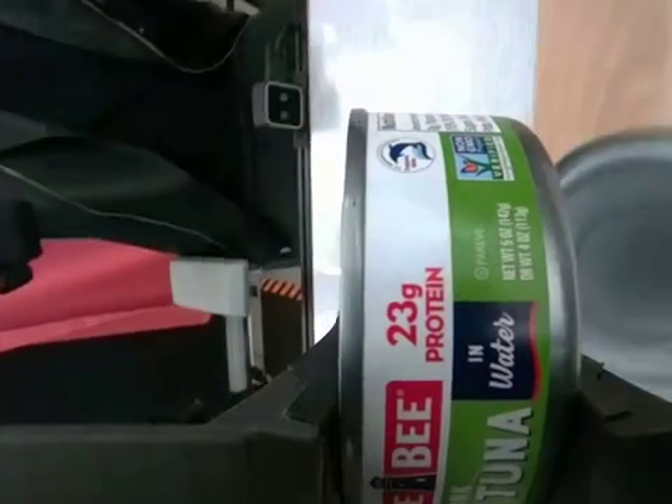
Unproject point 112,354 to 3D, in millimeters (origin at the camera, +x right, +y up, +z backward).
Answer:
(-604, -281, -1302)

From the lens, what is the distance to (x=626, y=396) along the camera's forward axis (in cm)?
6.1

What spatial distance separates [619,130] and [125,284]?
139.5 cm

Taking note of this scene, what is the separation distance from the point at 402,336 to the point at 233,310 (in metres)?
0.61

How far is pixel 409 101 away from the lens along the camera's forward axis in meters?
0.39

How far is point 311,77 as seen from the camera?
490mm

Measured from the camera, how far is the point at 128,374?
4.105 feet

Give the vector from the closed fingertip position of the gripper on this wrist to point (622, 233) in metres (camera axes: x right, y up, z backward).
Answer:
(0.123, 0.029, -0.109)

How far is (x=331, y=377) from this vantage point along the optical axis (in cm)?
7.5

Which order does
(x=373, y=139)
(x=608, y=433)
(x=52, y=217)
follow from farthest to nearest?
(x=52, y=217) → (x=373, y=139) → (x=608, y=433)

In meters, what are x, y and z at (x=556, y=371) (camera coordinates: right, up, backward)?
(0.033, -0.018, -0.064)

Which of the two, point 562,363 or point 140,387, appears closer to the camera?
point 562,363

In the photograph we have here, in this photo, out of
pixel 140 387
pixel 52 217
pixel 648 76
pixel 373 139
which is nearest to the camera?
pixel 373 139

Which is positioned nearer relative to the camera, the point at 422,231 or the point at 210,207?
the point at 422,231

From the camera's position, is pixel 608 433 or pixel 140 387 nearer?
pixel 608 433

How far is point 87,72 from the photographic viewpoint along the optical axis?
57.5cm

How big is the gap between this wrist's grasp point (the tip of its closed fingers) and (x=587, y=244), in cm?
16.4

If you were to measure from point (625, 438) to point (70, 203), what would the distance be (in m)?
0.62

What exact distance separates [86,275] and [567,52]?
139.5cm

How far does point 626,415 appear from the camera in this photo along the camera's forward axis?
57 mm

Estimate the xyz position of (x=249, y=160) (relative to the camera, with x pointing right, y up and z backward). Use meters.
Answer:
(-0.109, 0.119, -0.604)

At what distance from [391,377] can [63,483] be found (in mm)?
41

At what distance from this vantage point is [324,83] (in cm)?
47.5

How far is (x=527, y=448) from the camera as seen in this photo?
0.07 metres

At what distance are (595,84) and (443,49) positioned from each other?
0.514 ft

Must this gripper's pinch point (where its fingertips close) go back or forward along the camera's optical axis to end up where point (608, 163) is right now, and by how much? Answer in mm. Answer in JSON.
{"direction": "forward", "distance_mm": 116}

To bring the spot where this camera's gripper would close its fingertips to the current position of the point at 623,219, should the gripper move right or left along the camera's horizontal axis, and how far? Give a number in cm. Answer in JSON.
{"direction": "right", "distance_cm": 12.4}
